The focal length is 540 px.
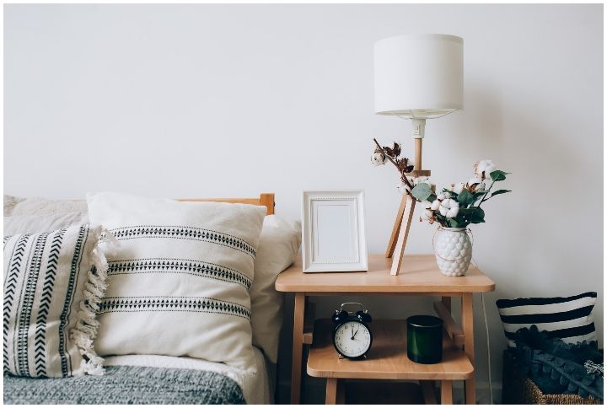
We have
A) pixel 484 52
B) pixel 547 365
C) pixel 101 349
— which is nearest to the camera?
pixel 101 349

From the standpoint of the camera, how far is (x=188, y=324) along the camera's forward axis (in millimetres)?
1325

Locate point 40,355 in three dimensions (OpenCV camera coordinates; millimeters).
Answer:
(-590, 339, 1221)

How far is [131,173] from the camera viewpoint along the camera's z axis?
1.98m

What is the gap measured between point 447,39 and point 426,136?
0.42m

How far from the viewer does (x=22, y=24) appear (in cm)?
198

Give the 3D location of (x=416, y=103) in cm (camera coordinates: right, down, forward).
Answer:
(32, -28, 153)

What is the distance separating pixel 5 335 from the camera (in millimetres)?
1215

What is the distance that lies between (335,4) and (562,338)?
1.33m

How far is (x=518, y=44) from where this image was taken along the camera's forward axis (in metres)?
1.85

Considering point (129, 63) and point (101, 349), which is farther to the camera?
point (129, 63)

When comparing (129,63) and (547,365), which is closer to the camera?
(547,365)

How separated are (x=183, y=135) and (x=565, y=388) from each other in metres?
1.45

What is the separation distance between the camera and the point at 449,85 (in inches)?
60.9

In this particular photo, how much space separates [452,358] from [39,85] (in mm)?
1687

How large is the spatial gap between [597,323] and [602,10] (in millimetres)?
1077

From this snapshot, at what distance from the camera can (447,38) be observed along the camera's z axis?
60.3 inches

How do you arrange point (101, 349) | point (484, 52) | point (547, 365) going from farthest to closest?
point (484, 52) → point (547, 365) → point (101, 349)

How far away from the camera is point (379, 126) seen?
6.19ft

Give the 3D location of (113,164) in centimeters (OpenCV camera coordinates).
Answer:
(-69, -14, 198)

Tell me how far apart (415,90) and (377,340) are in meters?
0.73

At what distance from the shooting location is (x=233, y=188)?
1943 millimetres
